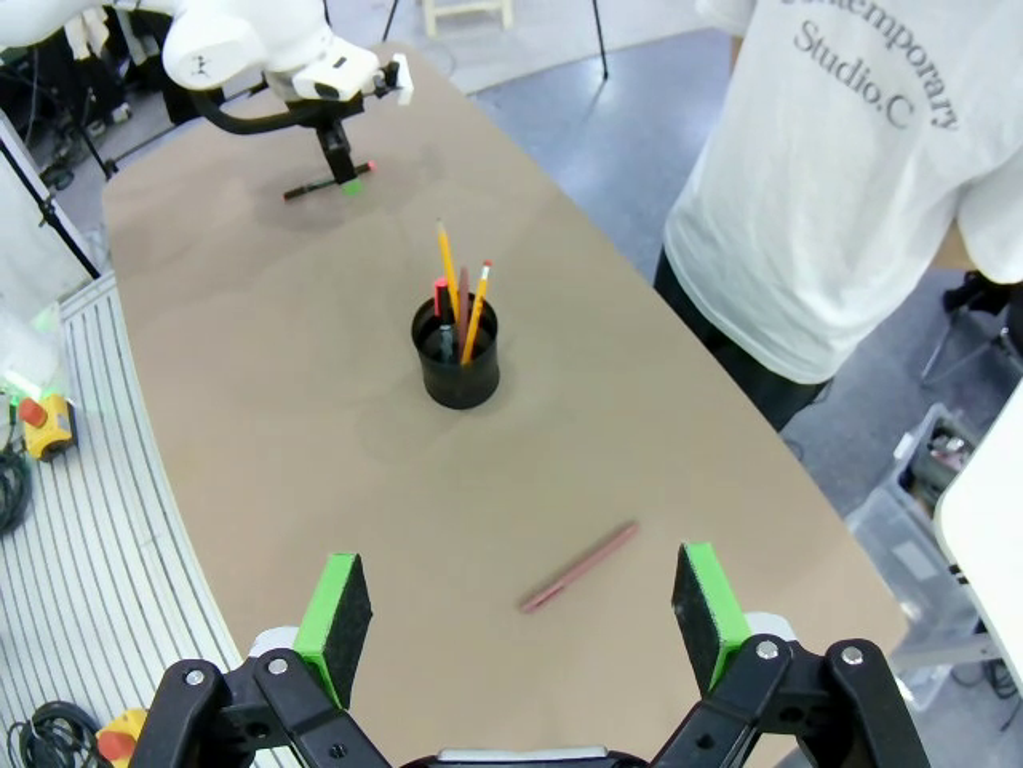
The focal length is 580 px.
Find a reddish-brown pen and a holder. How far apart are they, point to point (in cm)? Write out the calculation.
Reddish-brown pen: pixel (577, 568), depth ≈ 53.3 cm
Holder: pixel (457, 354), depth ≈ 58.6 cm
Difference in the image plane ≈ 23.7 cm
Depth difference = 58.6 - 53.3 = 5.3 cm
Total distance = √(difference in the image plane² + depth difference²) = √(23.7² + 5.3²) = 24.3 cm
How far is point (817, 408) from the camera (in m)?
1.632
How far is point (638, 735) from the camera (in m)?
0.470
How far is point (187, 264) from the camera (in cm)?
69.7
